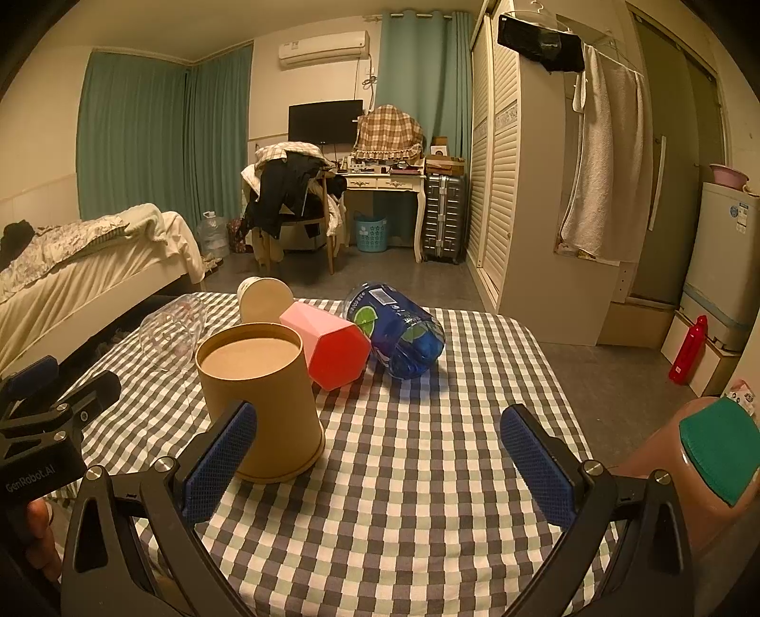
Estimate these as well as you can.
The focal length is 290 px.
Q: What's the minimum gripper opening that fits around the blue plastic bottle? Roughly is fine.
A: 0.06 m.
Q: So how long's the blue plastic bottle? Roughly is fine.
A: 0.11 m.
